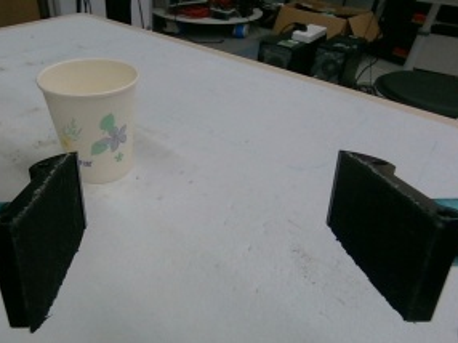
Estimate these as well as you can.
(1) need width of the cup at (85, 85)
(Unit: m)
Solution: It measures about 0.057 m.
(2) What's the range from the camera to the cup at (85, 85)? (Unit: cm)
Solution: I'd say 28.5 cm.
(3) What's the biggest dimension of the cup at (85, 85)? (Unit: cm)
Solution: It comes to about 9.8 cm.
